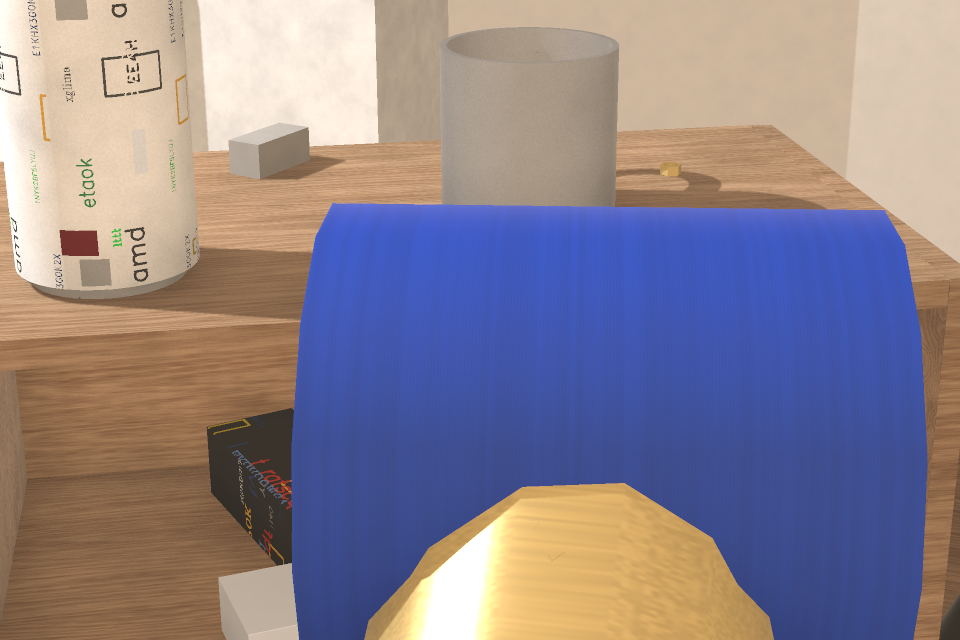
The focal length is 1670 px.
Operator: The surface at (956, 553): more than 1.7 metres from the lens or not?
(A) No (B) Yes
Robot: (B)
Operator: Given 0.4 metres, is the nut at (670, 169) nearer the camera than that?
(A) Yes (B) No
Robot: (B)
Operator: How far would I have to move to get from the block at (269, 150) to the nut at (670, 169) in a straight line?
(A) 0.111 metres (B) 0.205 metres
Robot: (B)
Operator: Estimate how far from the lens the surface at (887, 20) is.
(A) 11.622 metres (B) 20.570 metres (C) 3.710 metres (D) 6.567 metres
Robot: (C)
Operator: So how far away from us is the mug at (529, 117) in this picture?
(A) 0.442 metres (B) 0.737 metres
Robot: (B)
